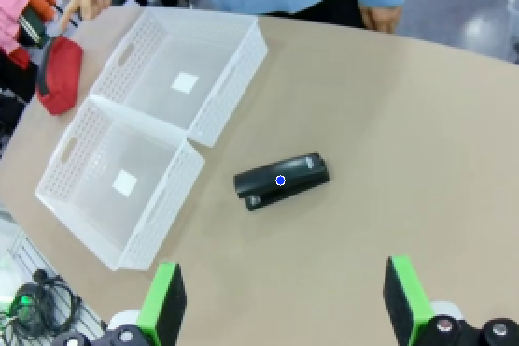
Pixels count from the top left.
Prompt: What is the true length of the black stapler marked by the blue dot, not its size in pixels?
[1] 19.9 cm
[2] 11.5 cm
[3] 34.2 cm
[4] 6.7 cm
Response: [2] 11.5 cm

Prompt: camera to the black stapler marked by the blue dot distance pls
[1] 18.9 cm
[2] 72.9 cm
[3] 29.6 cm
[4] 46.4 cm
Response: [4] 46.4 cm

